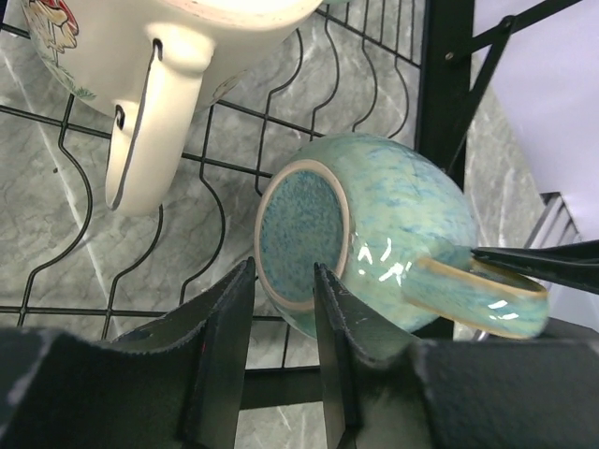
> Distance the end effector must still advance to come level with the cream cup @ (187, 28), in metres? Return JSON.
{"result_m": 0.027}
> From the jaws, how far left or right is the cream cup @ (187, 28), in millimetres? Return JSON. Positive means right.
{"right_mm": -26}
